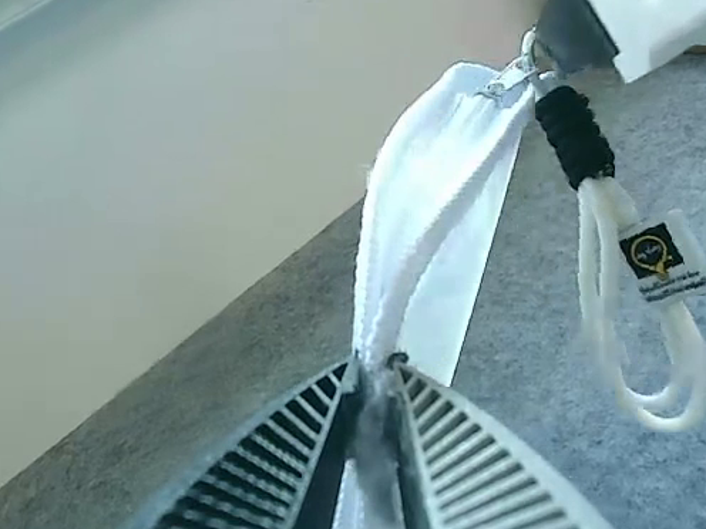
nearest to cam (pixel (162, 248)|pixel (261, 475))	pixel (261, 475)
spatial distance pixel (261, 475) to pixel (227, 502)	0.7 centimeters
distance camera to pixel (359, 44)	51.4 centimeters
